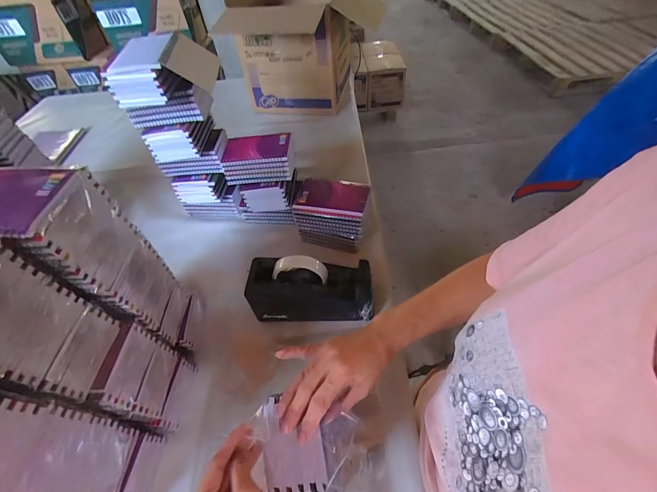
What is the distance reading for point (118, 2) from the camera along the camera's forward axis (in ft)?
4.376

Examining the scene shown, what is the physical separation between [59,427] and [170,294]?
0.209 m

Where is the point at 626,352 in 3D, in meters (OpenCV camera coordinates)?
(0.159, 0.057, 0.166)

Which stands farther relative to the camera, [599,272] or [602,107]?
[602,107]

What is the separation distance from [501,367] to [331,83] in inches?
36.41

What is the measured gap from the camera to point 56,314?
0.297 m

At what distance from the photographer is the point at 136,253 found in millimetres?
386

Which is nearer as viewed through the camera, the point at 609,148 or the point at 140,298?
the point at 140,298

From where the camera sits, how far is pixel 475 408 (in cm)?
25.1

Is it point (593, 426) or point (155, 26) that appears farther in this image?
point (155, 26)

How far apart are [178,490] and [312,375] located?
0.867 feet

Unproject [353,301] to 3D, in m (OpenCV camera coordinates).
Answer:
(0.039, 0.088, 0.497)

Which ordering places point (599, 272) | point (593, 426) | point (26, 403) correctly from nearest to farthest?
1. point (593, 426)
2. point (599, 272)
3. point (26, 403)

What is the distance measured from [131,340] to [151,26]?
1.689m

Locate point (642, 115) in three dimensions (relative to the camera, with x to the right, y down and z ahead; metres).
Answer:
(1.129, -0.469, 1.119)

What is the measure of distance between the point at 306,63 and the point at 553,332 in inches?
34.57

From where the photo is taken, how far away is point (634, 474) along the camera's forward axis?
0.490ft

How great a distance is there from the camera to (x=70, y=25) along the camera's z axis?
144.4cm

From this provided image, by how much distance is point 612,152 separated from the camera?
1198 mm

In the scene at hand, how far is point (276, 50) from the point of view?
84.9 cm

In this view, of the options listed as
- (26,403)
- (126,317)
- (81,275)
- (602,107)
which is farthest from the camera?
(602,107)

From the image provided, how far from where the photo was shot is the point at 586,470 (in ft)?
0.553

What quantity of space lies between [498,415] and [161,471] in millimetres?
426
